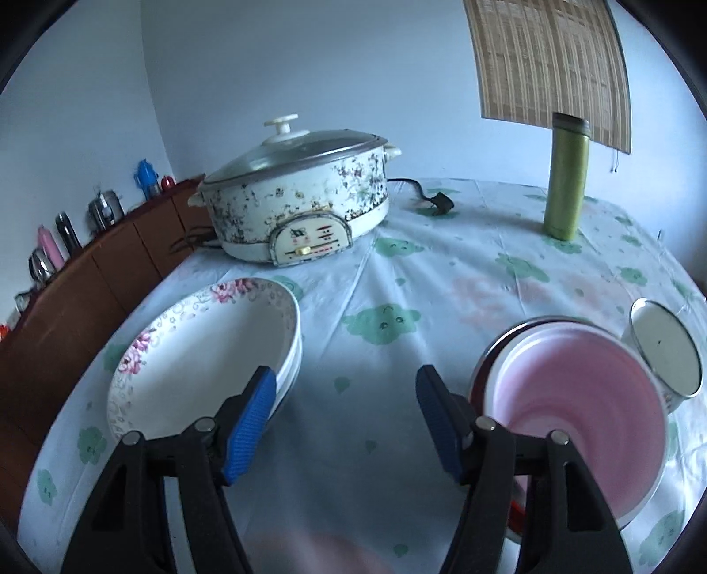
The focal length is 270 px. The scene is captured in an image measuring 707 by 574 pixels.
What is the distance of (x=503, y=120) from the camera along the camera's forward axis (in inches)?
44.46

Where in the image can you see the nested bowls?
[575, 420]

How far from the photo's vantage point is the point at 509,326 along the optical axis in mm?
200

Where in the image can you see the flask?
[567, 177]

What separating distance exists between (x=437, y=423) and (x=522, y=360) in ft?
0.211

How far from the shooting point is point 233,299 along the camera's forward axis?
0.233 m

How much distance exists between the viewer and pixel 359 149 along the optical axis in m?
0.274

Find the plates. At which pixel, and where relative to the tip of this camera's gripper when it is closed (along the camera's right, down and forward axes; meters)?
[203,358], offset (-0.126, 0.015, 0.083)

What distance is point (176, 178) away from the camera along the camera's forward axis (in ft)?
6.598

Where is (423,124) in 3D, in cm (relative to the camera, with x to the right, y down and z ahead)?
(46.1, -105.2, 129.6)

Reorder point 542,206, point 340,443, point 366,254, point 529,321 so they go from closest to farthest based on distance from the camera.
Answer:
point 529,321
point 340,443
point 366,254
point 542,206

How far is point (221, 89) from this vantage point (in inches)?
54.22

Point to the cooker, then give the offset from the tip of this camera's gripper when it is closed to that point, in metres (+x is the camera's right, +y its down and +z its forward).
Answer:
[301, 199], offset (-0.048, -0.145, 0.142)

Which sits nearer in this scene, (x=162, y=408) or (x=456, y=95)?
(x=162, y=408)

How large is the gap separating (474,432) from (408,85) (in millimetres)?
1721

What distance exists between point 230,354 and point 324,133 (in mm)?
324

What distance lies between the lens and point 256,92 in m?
1.368

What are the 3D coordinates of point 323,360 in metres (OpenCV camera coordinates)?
(-0.018, 0.045, 0.205)

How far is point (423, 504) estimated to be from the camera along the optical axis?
0.372 ft

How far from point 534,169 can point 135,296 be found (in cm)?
276.9

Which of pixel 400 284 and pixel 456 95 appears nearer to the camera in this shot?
pixel 400 284
